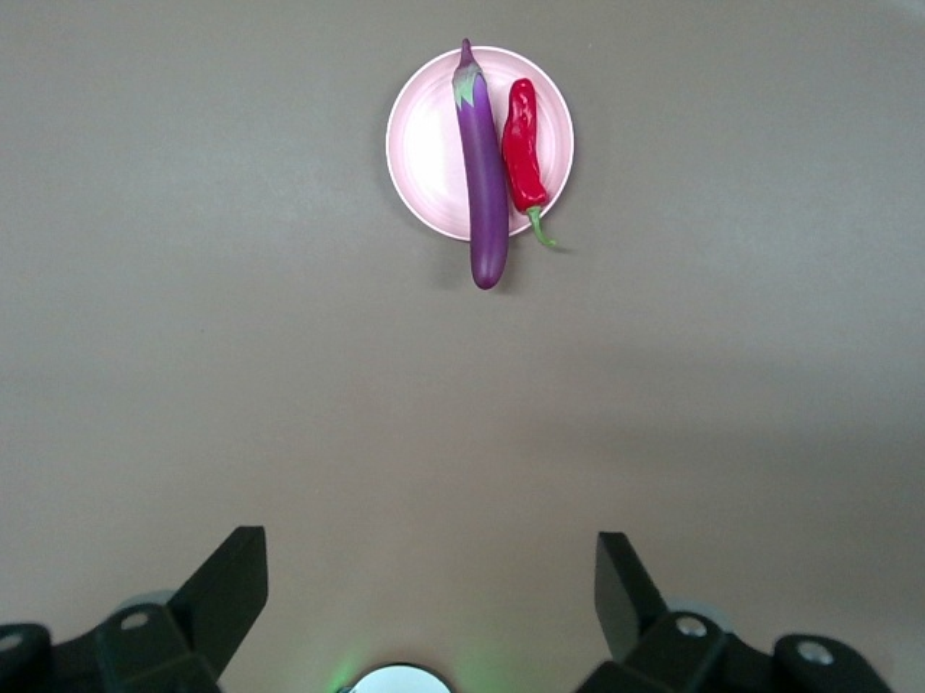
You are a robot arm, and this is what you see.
The long purple eggplant is at a depth of 565 mm.
Based on the photo, the length of the long purple eggplant is estimated at 252 mm.
The width of the long purple eggplant is 37 mm.
From the look of it, the red chili pepper is 568 mm from the camera.
